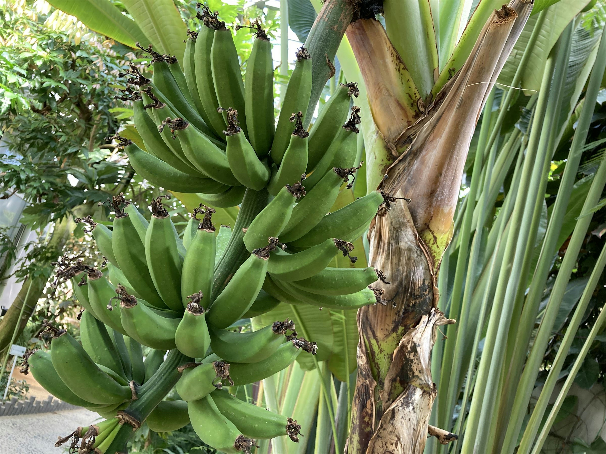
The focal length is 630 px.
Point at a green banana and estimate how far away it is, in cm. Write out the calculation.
Position in the image: (259, 93)
Endpoints: (258, 19), (260, 157)
Size in the image = √((260 − 258)² + (157 − 19)²) = 138 px
Actual size ≈ 17.0 cm
Depth = focal length × actual size / size in the image = 630 × 17.0 / 138 = 77.6 cm
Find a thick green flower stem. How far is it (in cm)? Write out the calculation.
Position in the image: (237, 237)
Endpoints: (212, 299), (262, 189)
Size in the image = √((262 − 212)² + (299 − 189)²) = 121 px
Actual size ≈ 15.0 cm
Depth = focal length × actual size / size in the image = 630 × 15.0 / 121 = 78.1 cm
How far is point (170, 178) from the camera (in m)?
0.816
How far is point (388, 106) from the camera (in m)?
1.027
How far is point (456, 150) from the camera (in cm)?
99.0
